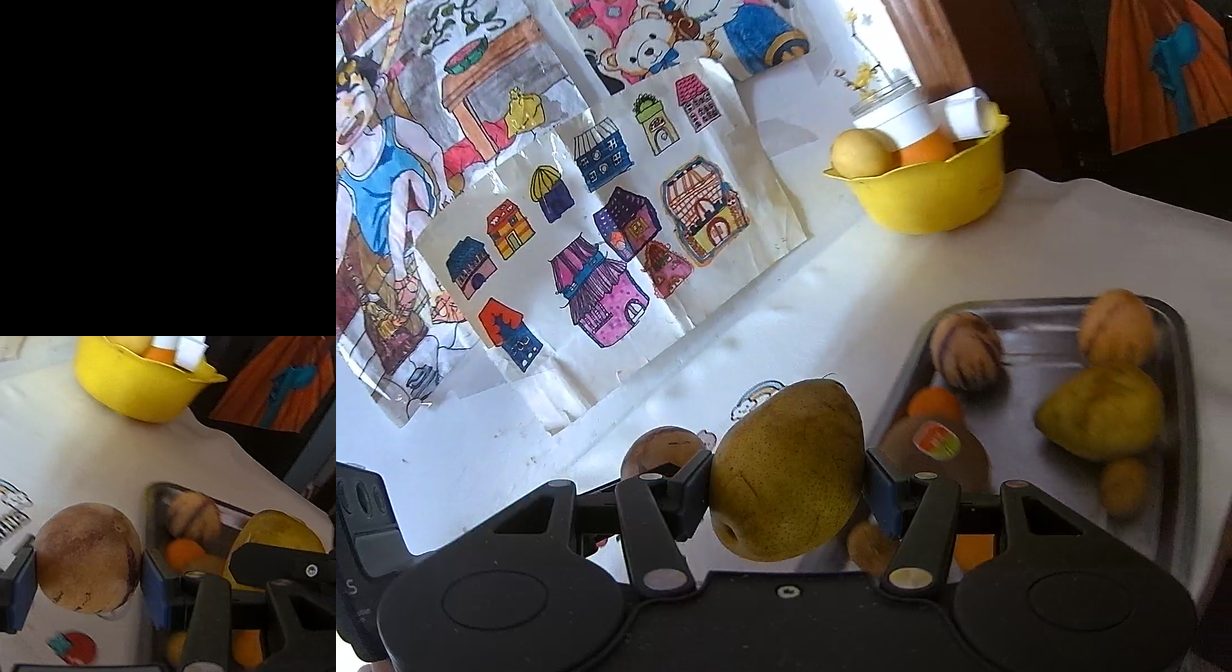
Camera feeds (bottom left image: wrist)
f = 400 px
what is distance between the round brown fruit at (x=88, y=556) and point (x=17, y=369) Answer: 391mm
From the camera, how far is the round brown fruit at (x=88, y=556)? Answer: 136mm
Straight-line distance, point (x=316, y=367) to point (x=96, y=510)? Answer: 1181mm
How much farther into the scene does point (x=42, y=494) lie than point (x=96, y=510)? Answer: 165mm
Estimate the distance from the camera to point (x=96, y=373). Answer: 453mm
Quick one: point (x=155, y=465) or point (x=316, y=367), which is farther out from the camera? Answer: point (x=316, y=367)
Say the depth of point (x=143, y=346). Answer: 415mm
Say the depth of point (x=17, y=369). Answer: 442mm
